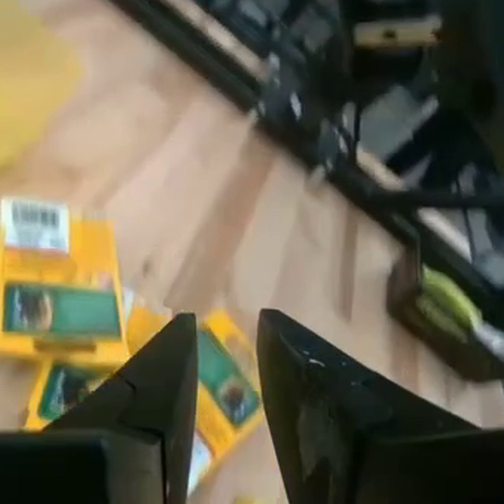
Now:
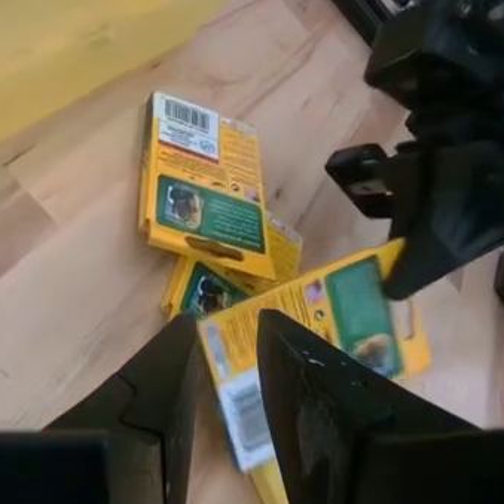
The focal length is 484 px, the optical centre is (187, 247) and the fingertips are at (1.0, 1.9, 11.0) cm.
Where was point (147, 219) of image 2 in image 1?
out of view
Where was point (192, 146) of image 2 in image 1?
[41, 245]
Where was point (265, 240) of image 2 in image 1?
[121, 325]
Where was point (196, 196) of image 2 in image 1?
[46, 296]
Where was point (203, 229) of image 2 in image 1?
[54, 329]
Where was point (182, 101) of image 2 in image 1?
[30, 202]
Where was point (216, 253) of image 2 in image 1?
[68, 350]
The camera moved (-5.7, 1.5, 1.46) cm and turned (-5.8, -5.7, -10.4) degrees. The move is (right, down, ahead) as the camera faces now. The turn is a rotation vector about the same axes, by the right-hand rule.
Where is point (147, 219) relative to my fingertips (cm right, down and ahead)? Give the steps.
Match in image 1: out of view, so can't triangulate
Estimated depth: about 23.7 cm
Right of the camera = (x - centre x) * depth / focal length = (147 - 187) * 23.7 / 484 = -2.0 cm
Down from the camera = (y - centre y) * depth / focal length = (219 - 247) * 23.7 / 484 = -1.4 cm
Offset = (right, down, depth) - fingertips = (-2.0, -1.4, 23.7) - (1.0, 1.9, 11.0) = (-3.0, -3.3, 12.7) cm
If I closed now, would that point be between the fingertips? no
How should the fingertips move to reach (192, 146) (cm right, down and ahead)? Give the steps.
Match in image 1: (41, 245)
Lens distortion: small
With the camera's turn undone = (41, 245) rotated by (5.8, 5.7, 10.4) degrees = (98, 175)
Shift in x = 98 - 192 = -94 px
Pixels from centre = 98 - 187 = -89 px
Depth = (focal length * move right - pixels from centre * move ahead) / shift = (484 * (-5.7) - (-89) * 1.46) / (-94) = (-2758.8 - (-129.94)) / (-94) = -2628.86 / (-94) = 28.0 cm
Right of the camera = (x - centre x) * depth / focal length = (192 - 187) * 28.0 / 484 = 0.3 cm
Down from the camera = (y - centre y) * depth / focal length = (146 - 247) * 28.0 / 484 = -5.8 cm
Offset = (right, down, depth) - fingertips = (0.3, -5.8, 28.0) - (1.0, 1.9, 11.0) = (-0.7, -7.7, 17.0) cm
If I closed now, would that point be between the fingertips? no
